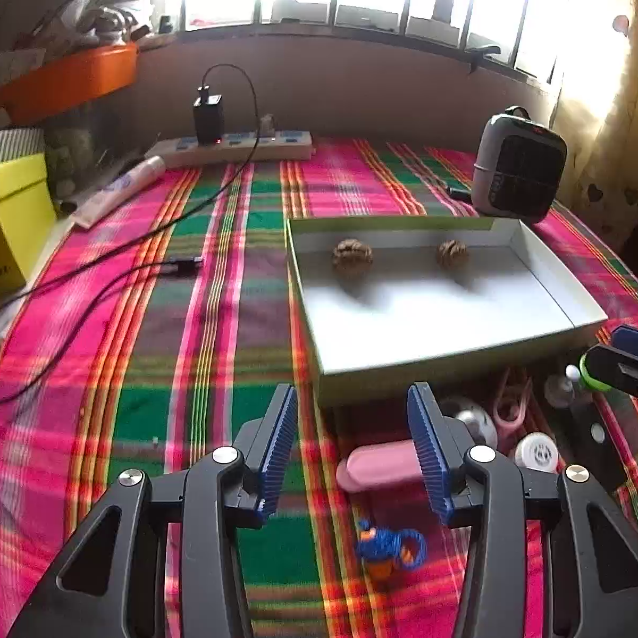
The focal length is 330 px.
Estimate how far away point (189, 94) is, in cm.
44.5
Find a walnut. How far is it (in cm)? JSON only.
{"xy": [350, 257], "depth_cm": 24.1}
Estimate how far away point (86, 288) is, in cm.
21.4
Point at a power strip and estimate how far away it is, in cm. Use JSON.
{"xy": [291, 144], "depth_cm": 41.8}
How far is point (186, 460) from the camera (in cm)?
14.3
